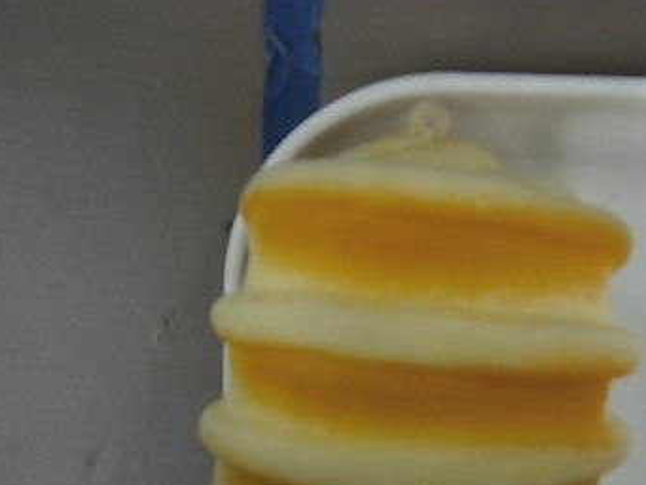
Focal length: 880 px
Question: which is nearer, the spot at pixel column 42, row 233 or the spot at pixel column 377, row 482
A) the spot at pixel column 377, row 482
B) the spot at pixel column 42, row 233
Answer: A) the spot at pixel column 377, row 482

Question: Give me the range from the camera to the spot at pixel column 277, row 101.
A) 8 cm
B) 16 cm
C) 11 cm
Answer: B) 16 cm

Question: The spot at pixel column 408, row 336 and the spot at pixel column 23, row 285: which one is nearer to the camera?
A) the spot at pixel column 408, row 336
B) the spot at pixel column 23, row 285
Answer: A) the spot at pixel column 408, row 336

